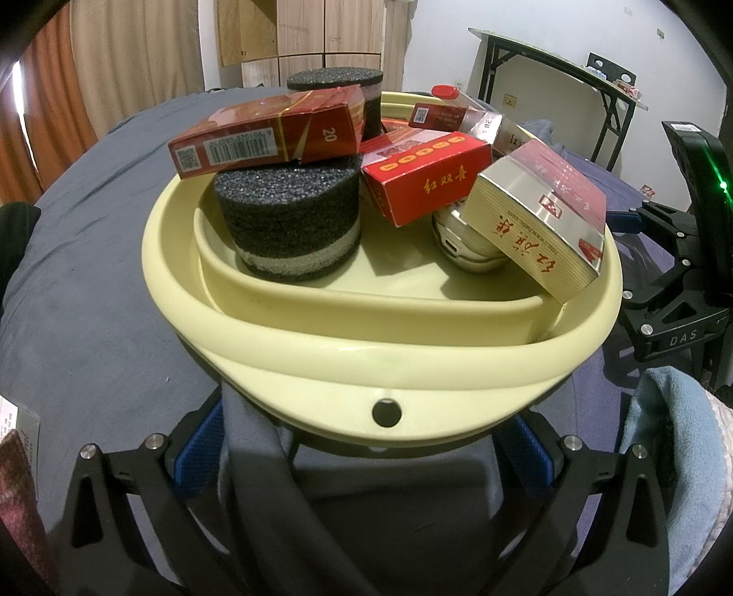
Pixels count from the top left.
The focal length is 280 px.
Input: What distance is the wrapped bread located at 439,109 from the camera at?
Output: not found
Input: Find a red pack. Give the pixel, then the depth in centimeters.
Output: 270,133, 9.7 centimetres
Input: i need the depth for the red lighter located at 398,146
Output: can't see any red lighter
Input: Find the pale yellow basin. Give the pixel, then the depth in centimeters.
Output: 380,353, 6.4 centimetres
